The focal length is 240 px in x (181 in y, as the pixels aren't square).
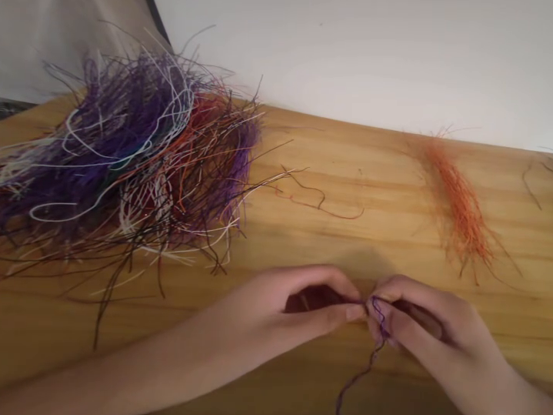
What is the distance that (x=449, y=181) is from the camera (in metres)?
0.271

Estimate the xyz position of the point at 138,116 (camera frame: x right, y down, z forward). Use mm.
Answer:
(-138, -128, 298)

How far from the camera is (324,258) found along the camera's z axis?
0.229 m

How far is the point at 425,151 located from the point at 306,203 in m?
0.241

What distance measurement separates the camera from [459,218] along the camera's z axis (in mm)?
241

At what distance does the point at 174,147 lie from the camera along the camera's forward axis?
284 mm

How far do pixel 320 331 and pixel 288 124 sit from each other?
0.345 meters

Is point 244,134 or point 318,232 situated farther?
point 244,134

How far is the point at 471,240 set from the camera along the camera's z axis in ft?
0.747

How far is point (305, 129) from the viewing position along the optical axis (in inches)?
14.33

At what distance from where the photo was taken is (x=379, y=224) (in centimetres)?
25.2

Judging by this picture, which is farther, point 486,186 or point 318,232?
point 486,186

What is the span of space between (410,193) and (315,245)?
0.159 m

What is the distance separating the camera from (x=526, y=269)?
0.201 m

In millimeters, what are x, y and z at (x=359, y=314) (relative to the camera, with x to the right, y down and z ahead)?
(53, 91, 151)

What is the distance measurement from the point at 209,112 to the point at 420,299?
0.347 m

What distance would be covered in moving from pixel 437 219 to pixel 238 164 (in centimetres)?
24.8

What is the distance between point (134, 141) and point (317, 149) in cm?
19.9

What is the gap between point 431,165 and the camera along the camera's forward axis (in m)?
0.315

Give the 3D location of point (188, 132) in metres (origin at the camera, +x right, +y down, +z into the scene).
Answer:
(-0.091, -0.110, 0.297)

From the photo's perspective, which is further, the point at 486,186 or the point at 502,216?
the point at 486,186
